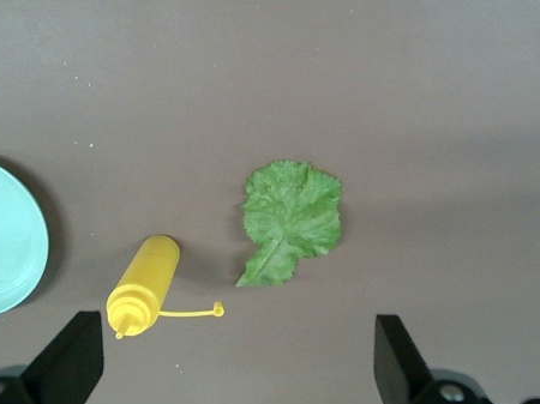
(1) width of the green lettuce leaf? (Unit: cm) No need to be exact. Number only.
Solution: 11
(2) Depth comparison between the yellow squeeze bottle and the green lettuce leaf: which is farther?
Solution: green lettuce leaf
